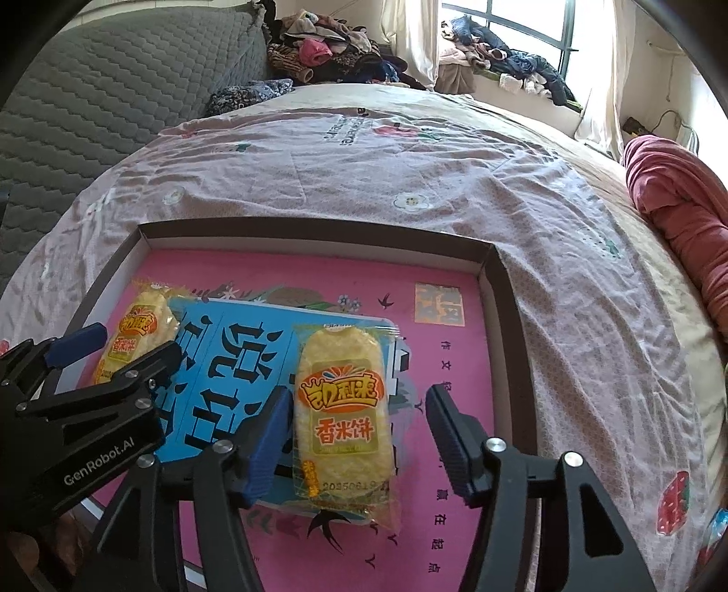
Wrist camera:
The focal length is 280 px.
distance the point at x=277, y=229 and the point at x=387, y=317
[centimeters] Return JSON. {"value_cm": 9.9}
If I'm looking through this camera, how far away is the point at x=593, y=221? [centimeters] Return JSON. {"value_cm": 26.3}
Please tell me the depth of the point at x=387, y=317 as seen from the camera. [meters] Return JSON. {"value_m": 0.168}
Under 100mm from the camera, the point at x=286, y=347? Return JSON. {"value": false}
